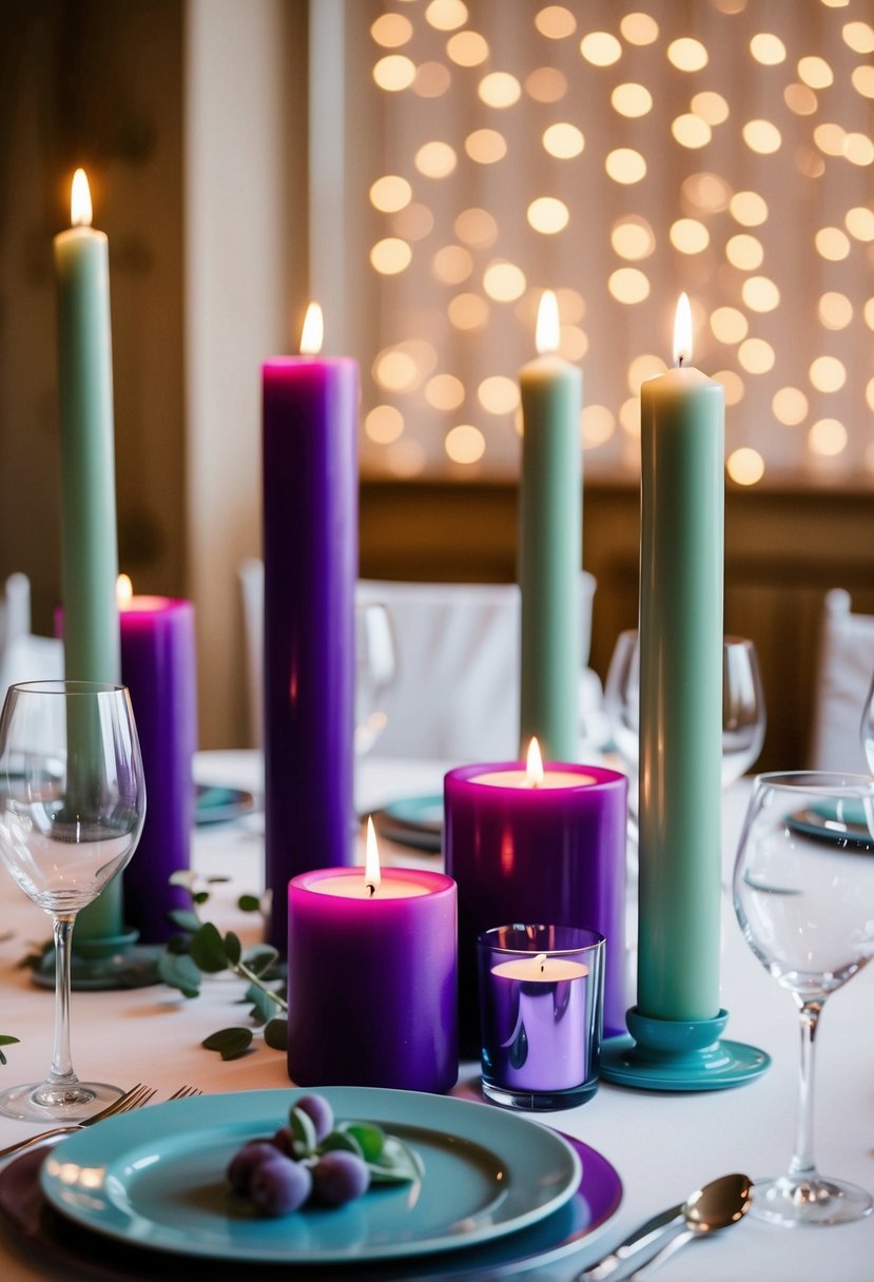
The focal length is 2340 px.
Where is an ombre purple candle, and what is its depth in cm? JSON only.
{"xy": [309, 612], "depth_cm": 141.2}
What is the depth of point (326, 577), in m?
1.414
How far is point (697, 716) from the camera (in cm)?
125.0
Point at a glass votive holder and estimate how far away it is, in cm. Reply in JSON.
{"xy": [541, 1014], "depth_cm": 118.5}
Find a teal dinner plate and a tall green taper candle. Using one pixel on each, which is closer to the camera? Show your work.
Teal dinner plate: pixel (382, 1224), depth ~ 102.1 cm
Tall green taper candle: pixel (86, 477), depth ~ 144.7 cm
Compare the depths: 102.1 < 144.7
Answer: teal dinner plate
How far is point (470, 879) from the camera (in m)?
1.278
